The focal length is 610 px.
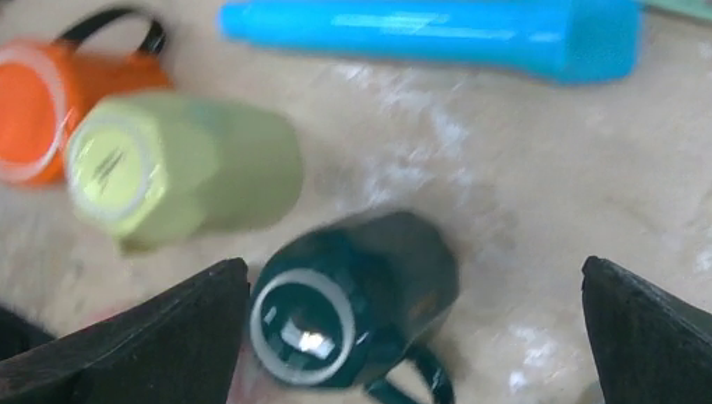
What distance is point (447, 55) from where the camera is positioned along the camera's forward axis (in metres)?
0.309

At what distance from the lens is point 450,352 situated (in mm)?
349

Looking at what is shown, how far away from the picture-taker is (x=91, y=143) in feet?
0.980

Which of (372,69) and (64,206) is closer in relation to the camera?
(372,69)

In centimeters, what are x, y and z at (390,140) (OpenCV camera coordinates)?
(2.1, -3.6, 35.5)

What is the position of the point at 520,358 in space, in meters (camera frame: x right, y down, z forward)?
(0.093, 0.088, 0.334)

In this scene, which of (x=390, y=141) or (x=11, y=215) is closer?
(x=390, y=141)

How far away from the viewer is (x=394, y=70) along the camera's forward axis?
0.351 m

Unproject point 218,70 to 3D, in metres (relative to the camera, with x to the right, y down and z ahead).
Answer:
(-0.087, -0.084, 0.398)

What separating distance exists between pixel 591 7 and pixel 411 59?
0.097 m

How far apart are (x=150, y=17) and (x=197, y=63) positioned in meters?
0.039

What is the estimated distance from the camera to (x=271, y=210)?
366 mm

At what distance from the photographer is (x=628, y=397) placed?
0.110 m

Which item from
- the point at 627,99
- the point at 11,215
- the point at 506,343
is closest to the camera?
the point at 627,99

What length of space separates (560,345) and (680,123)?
0.439ft

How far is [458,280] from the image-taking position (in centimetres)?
34.3

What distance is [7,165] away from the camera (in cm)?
35.7

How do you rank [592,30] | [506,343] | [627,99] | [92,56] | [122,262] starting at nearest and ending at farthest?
[592,30] < [627,99] < [506,343] < [92,56] < [122,262]

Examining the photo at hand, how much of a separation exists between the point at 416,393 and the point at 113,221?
19.3 centimetres

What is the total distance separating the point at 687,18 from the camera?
28.8 centimetres

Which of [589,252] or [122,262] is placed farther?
[122,262]

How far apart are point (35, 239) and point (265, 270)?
11.13 inches

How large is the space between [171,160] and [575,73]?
193 mm
